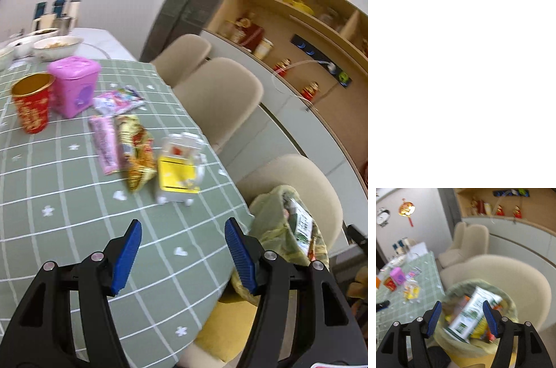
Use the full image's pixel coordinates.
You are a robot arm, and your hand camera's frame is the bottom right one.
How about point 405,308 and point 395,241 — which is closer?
point 405,308

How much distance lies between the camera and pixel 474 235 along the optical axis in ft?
2.482

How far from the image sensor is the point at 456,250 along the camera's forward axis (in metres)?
1.369

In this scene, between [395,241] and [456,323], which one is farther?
[395,241]

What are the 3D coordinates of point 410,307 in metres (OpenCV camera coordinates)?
(-0.236, 0.126, 0.293)

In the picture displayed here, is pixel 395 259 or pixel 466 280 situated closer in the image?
pixel 466 280

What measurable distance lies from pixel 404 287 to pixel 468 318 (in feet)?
1.379

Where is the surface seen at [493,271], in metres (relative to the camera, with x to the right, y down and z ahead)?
(0.086, -0.022, 0.254)

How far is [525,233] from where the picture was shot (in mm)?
452

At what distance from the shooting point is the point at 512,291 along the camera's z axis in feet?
0.759

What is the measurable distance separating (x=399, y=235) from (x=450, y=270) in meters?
1.659

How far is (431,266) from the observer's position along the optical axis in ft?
1.628

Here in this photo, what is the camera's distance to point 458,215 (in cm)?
117.6

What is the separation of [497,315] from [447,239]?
2.296 metres

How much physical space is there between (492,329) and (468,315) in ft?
0.461

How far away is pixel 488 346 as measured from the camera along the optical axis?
12.5 cm

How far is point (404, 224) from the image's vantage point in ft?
4.225
